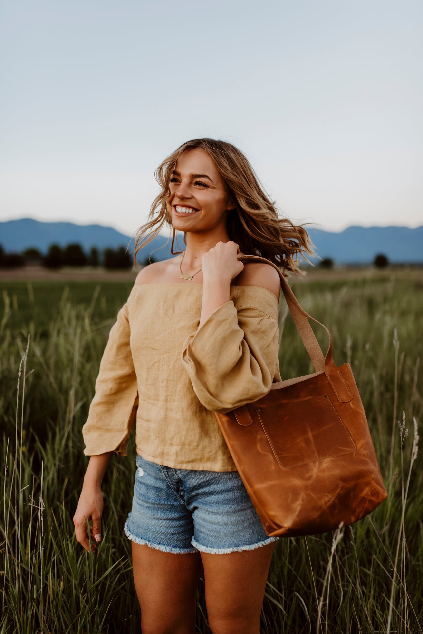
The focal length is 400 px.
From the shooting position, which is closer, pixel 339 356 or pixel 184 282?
pixel 184 282

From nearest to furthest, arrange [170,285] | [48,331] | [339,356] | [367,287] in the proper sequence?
[170,285] → [339,356] → [48,331] → [367,287]

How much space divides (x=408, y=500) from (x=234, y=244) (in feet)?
5.53

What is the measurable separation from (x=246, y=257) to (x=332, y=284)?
2149 cm

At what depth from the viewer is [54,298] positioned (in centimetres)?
1273

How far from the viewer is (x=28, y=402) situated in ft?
8.60

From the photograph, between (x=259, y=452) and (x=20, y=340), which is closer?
(x=259, y=452)

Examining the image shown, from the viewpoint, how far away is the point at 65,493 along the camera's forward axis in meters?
2.09

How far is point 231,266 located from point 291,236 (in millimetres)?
459

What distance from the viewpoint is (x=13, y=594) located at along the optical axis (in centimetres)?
135

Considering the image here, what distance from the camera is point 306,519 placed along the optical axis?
100cm

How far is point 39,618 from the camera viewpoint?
1.27 metres

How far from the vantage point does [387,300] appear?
855 cm

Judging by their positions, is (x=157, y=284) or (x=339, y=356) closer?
(x=157, y=284)

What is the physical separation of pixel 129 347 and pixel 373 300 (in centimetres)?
826

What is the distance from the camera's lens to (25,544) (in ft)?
5.45

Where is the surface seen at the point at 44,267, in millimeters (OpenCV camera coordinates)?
(-22284, -6667, 53594)

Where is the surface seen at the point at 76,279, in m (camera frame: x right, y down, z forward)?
(-9.13, -2.52, 27.17)

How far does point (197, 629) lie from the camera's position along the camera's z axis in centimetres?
160

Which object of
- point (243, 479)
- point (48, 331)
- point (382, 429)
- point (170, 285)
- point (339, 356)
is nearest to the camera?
point (243, 479)

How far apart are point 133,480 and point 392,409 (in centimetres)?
214

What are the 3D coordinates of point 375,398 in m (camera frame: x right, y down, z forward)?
(1.14, 0.57, 2.78)

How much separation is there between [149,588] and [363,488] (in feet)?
2.37
